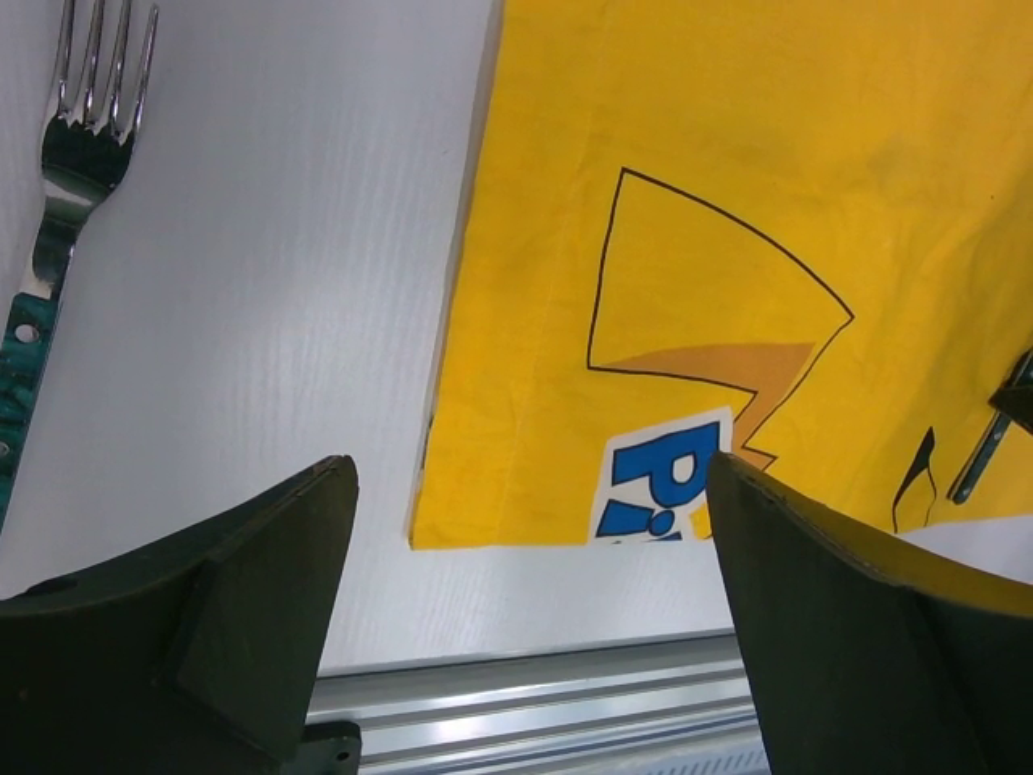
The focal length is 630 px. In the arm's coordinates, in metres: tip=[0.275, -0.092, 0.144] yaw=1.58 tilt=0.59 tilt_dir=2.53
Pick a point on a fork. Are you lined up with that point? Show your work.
Fork: pixel (91, 133)
Going straight down, the gripper lands at: (419, 321)
Offset right in the picture ~ -0.100 m
Offset up in the picture ~ 0.074 m
Picture right, in the arm's axes = (cos(yaw), sin(yaw)) = (cos(1.58), sin(1.58)) = (-0.009, 1.000)
Picture up, in the arm's axes = (-sin(yaw), cos(yaw)) = (-1.000, -0.009)
Move = offset right * picture right + offset up * picture up = -0.100 * (-0.009, 1.000) + 0.074 * (-1.000, -0.009) = (-0.073, -0.101) m
New position = tip + move = (0.275, -0.092) + (-0.073, -0.101) = (0.202, -0.193) m
Length of the move = sqrt((-0.073)**2 + (-0.101)**2) = 0.125 m
Lined up (within 0.02 m)? 0.125 >= 0.02, so no
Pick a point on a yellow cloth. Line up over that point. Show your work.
Yellow cloth: pixel (751, 213)
Going straight down, the gripper lands at: (419, 321)
Offset right in the picture ~ 0.156 m
Offset up in the picture ~ 0.036 m
Picture right, in the arm's axes = (cos(yaw), sin(yaw)) = (cos(1.58), sin(1.58)) = (-0.009, 1.000)
Picture up, in the arm's axes = (-sin(yaw), cos(yaw)) = (-1.000, -0.009)
Move = offset right * picture right + offset up * picture up = 0.156 * (-0.009, 1.000) + 0.036 * (-1.000, -0.009) = (-0.037, 0.156) m
New position = tip + move = (0.275, -0.092) + (-0.037, 0.156) = (0.238, 0.064) m
Length of the move = sqrt((-0.037)**2 + 0.156**2) = 0.160 m
Lined up already (within 0.02 m)? 0.160 >= 0.02, so no
